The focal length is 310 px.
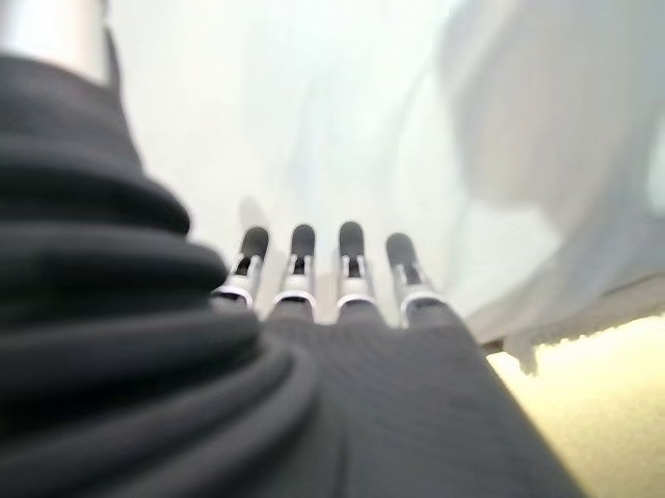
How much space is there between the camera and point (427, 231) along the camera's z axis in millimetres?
266

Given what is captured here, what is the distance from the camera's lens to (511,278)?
0.255 metres

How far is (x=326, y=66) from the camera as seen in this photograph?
0.940 ft

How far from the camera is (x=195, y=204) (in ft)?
1.157

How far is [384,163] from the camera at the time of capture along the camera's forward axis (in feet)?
0.883

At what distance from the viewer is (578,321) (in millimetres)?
253

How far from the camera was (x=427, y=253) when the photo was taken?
0.887ft

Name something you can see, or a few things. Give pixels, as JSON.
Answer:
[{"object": "sheet", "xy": [312, 104]}]

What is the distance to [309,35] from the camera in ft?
0.959
